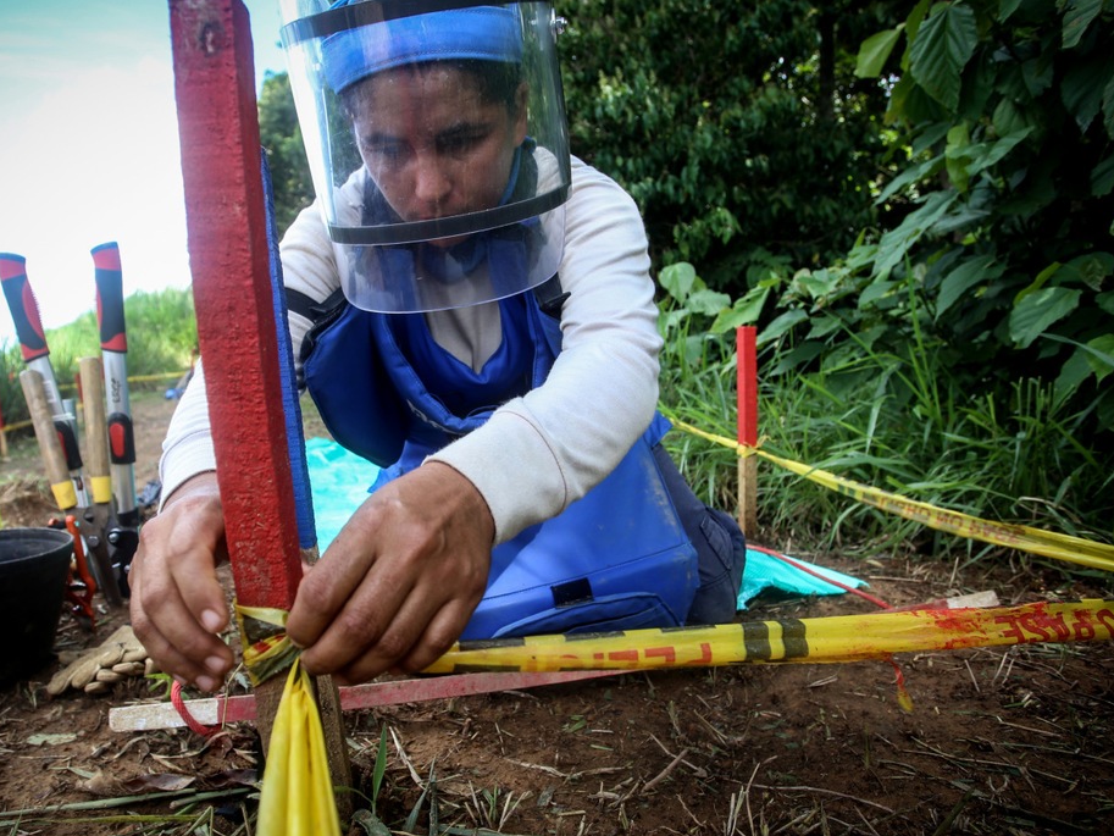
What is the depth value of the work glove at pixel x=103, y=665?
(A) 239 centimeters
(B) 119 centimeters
B

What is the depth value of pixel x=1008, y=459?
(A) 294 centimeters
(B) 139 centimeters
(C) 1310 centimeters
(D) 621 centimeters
B

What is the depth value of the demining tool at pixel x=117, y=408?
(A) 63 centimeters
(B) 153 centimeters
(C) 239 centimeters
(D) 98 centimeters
B

